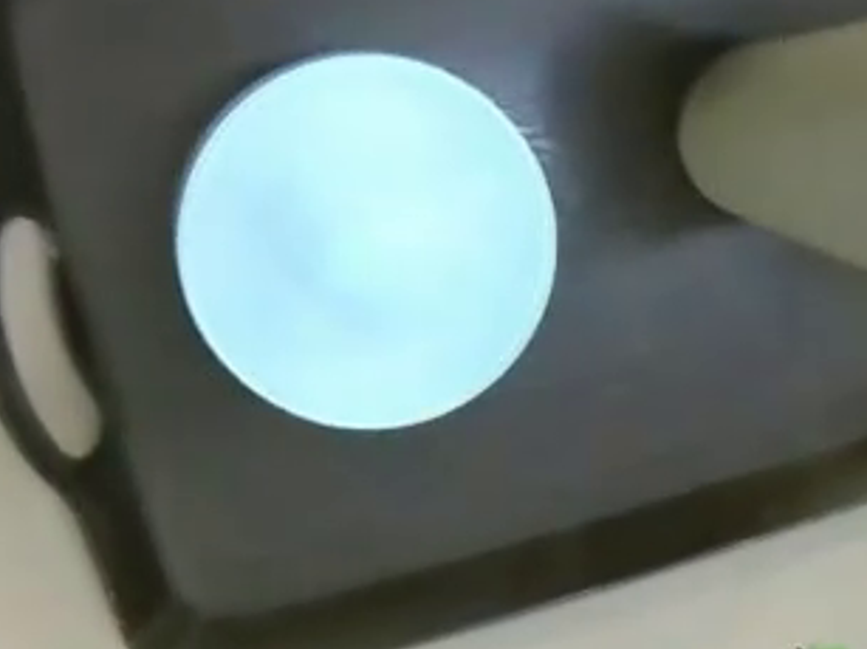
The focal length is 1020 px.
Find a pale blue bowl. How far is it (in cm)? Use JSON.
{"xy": [362, 238], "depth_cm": 31.6}
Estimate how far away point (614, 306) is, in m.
0.407
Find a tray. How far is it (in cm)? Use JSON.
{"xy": [721, 385], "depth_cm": 43.4}
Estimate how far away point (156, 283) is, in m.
0.344
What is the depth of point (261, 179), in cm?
30.4
